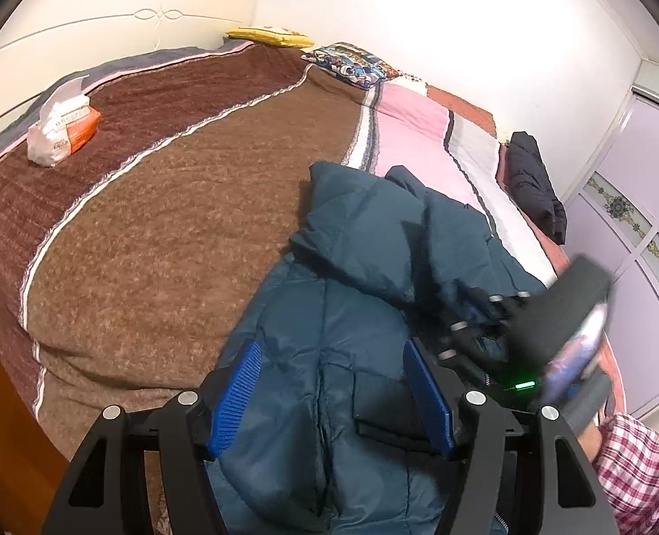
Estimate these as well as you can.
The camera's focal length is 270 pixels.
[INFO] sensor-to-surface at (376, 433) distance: 17 cm
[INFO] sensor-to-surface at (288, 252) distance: 31 cm
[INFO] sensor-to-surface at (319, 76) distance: 105 cm
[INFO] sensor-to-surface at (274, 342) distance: 20 cm
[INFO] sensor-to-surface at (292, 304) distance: 23 cm
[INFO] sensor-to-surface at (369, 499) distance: 13 cm
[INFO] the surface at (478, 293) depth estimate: 22 cm
